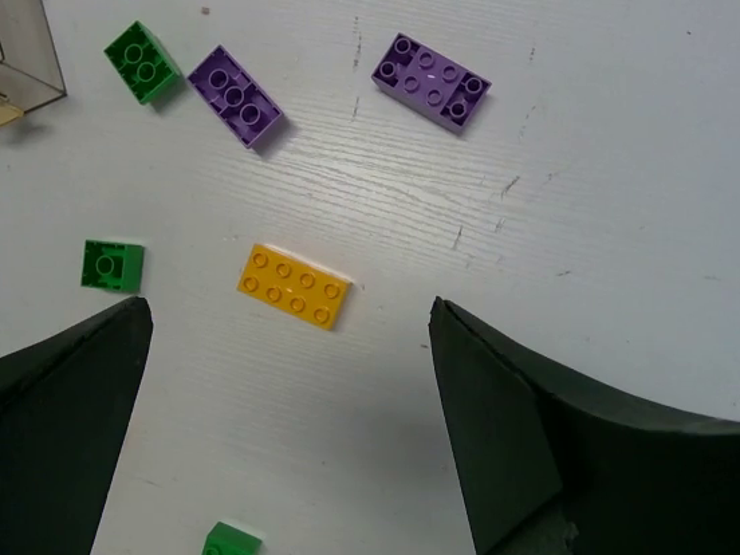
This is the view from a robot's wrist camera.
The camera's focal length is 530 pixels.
### Are my finger tips less than 3.9 inches off from the green rectangular brick @ column 228, row 547?
Options: Yes | No
No

### For alignment with the yellow-orange rectangular lego @ column 276, row 279, would you move the gripper left or right?
Options: left | right
left

### Estimate how much forward motion is left before the fingertips draw even with the yellow-orange rectangular lego @ column 276, row 279.
Options: 4.3 inches | 7.7 inches
4.3 inches

### What advance is still needed to bring the fingertips level with the purple lego @ column 413, row 74?
Options: 3.8 inches | 7.7 inches
7.7 inches

### What is the remaining forward travel for the fingers to reach the green lego @ column 142, row 63?
Options: 16.3 inches | 50.8 inches | 9.2 inches | 28.8 inches
9.2 inches

### Determine whether the green lego @ column 142, row 63 is positioned to the right of the gripper in the frame.
Options: Yes | No
No

